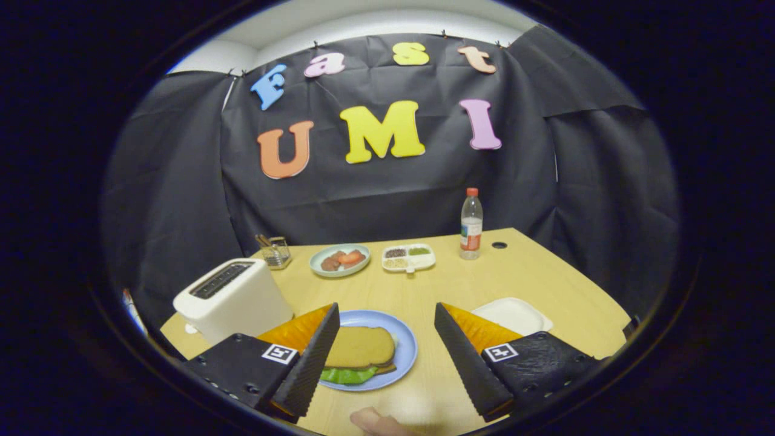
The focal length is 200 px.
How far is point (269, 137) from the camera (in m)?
0.78
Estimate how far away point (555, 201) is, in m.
0.75
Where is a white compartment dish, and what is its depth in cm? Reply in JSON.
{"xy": [408, 257], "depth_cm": 59.5}
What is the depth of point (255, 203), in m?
0.83
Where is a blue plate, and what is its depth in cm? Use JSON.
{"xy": [404, 346], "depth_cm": 24.8}
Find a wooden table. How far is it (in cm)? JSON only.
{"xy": [460, 284], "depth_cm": 44.4}
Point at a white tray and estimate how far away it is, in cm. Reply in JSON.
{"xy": [513, 315], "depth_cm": 28.0}
